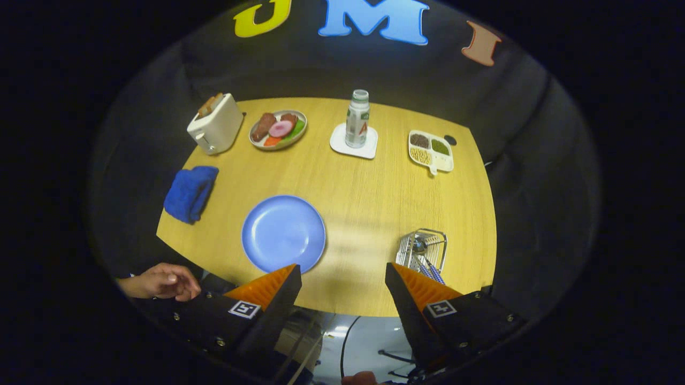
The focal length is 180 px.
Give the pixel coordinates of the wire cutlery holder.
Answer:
(423, 249)

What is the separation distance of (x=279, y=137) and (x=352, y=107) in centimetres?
25.7

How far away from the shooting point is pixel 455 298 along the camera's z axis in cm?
6.7

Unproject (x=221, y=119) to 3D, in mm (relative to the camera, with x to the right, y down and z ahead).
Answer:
(-405, -295, 396)

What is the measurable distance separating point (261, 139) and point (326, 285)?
1.717 feet

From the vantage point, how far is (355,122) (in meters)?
0.384

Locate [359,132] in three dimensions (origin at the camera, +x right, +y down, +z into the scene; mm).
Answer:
(32, -200, 424)

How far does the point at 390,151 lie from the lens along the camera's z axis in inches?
19.22

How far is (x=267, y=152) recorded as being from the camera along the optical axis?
486mm

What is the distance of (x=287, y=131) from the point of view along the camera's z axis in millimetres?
482

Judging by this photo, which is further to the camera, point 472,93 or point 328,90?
point 328,90

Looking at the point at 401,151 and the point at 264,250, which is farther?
the point at 401,151

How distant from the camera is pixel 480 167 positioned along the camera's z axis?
1.556 ft

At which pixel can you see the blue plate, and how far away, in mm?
[283, 232], 379 mm

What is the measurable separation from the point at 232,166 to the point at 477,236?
77.2 cm

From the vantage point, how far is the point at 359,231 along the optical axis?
392 mm

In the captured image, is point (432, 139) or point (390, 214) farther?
point (432, 139)

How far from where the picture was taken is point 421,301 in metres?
0.079

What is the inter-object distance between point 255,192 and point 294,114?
349 mm
